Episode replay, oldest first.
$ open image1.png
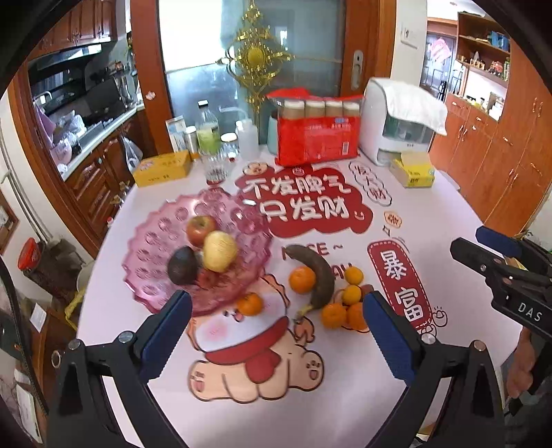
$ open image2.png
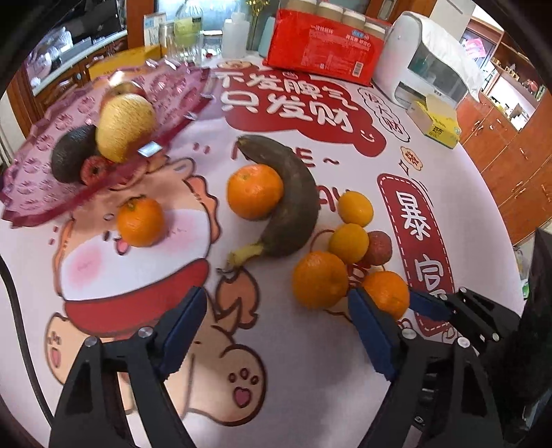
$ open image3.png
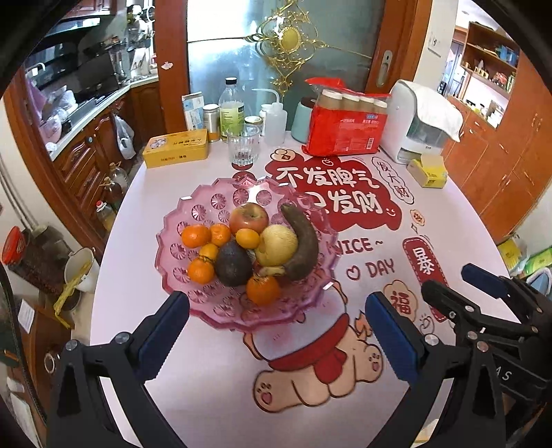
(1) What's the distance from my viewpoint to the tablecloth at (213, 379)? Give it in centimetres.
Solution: about 23.8 centimeters
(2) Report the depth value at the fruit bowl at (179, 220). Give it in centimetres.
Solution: about 33.0 centimeters
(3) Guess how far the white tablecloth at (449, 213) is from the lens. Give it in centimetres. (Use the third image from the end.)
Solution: about 49.0 centimeters
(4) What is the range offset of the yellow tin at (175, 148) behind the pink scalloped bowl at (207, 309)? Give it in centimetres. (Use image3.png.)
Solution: about 23.4 centimeters
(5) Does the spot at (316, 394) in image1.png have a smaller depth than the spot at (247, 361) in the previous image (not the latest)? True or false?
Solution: false
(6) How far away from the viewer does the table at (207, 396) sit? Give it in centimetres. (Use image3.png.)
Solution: about 22.0 centimeters
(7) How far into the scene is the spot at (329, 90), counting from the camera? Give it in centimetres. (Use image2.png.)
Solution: about 35.4 centimeters
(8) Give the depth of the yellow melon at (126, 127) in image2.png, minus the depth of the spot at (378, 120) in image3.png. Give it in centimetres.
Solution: -40.1 centimeters
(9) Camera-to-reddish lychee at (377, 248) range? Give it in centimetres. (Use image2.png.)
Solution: about 16.4 centimeters
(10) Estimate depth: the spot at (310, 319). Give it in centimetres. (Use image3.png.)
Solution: about 30.7 centimeters
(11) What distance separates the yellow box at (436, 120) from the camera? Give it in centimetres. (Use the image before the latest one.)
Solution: about 33.6 centimeters
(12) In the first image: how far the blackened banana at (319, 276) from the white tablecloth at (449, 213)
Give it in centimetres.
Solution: about 50.5 centimeters
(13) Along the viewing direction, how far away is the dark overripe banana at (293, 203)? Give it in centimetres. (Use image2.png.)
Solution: about 16.2 centimeters
